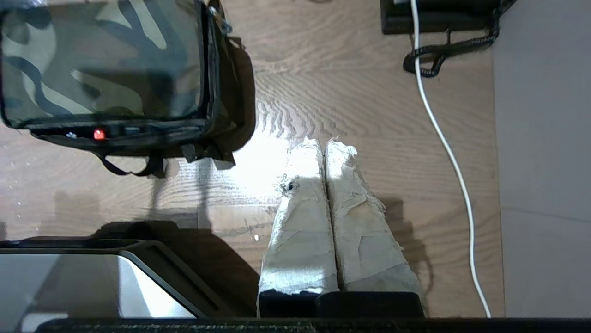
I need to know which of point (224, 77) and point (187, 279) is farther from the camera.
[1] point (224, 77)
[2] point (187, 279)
1
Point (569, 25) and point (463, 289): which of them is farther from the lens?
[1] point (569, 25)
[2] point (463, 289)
2
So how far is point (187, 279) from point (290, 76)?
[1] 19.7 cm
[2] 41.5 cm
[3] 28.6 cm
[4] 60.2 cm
2
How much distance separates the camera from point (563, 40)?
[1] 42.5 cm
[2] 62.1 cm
1
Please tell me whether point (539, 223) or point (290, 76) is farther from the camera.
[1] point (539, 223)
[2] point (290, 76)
2
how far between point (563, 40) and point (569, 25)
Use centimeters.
2.0 cm
